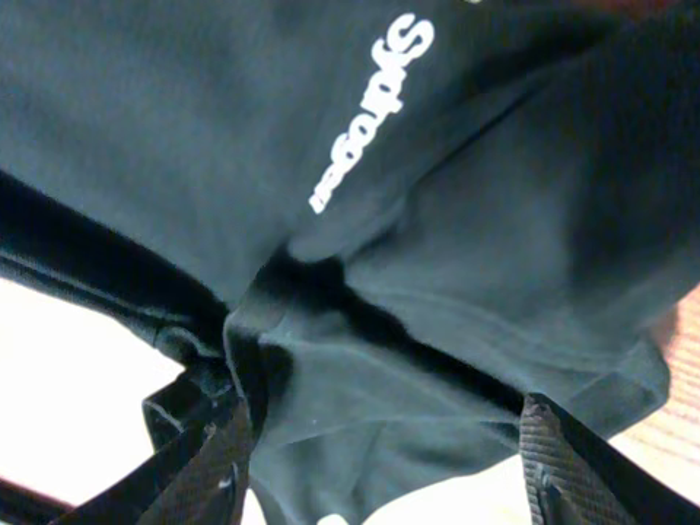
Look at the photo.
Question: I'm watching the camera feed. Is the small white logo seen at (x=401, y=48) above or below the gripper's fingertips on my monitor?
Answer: Above.

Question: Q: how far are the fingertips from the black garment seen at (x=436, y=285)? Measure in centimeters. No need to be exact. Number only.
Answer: 8

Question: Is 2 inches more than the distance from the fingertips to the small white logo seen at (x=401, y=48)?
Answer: No.

